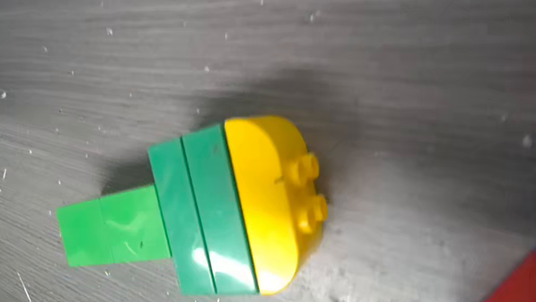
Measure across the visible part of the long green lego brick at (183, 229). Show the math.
Real size ≈ 6.0 cm
Edge pixels: (163, 143), (198, 294)
Size in pixels = √((198 - 163)² + (294 - 143)²) = 155 px
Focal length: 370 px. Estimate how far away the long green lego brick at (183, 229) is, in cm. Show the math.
Distance from the camera = focal length · real size / size in pixels = 370 · 6.0 / 155 = 14.3 cm
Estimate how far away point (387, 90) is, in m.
0.135
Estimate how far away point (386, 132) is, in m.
0.137
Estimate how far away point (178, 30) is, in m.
0.180
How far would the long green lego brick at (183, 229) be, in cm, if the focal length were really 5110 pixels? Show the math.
Distance from the camera = focal length · real size / size in pixels = 5110 · 6.0 / 155 = 197.8 cm
